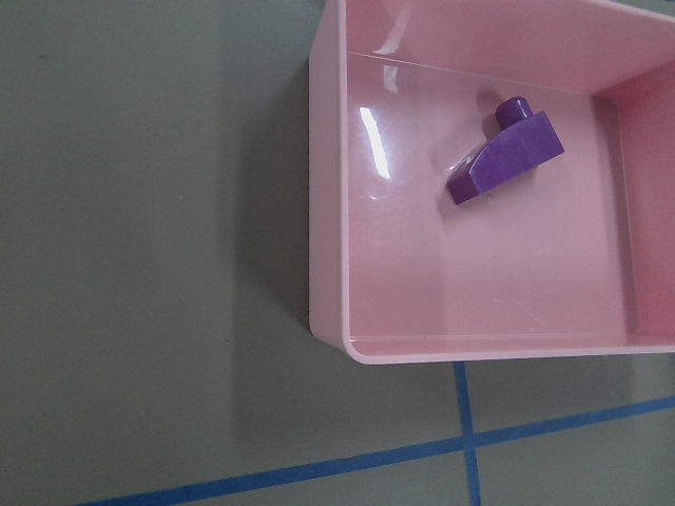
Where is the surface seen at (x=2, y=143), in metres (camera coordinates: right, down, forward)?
(-0.209, -0.070, 0.305)

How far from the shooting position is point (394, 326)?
1.200ft

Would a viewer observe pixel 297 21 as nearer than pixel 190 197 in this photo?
No

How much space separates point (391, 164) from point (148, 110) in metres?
0.181

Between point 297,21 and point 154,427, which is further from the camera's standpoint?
point 297,21

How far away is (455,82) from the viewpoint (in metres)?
0.413

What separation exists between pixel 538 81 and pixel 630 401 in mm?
291

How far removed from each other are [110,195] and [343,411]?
0.705 feet

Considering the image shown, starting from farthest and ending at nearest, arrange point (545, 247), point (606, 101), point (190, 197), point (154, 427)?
point (606, 101) > point (545, 247) > point (190, 197) > point (154, 427)

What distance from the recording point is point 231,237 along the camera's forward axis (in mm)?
340

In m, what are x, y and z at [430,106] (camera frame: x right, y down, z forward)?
(0.076, -0.122, 0.402)

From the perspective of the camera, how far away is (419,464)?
35.8 centimetres

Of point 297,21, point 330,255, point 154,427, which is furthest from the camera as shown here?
point 297,21

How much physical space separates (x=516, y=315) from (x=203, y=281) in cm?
24.8

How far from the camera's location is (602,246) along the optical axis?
438mm

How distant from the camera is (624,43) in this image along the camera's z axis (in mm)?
383

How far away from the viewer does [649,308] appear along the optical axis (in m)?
0.431

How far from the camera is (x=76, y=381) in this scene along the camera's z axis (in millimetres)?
298

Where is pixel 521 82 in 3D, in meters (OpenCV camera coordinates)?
(0.163, -0.154, 0.435)

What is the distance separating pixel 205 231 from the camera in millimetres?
335

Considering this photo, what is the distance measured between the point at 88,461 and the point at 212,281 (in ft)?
0.427

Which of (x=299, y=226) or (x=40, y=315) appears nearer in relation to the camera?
(x=40, y=315)

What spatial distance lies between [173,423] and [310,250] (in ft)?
0.472
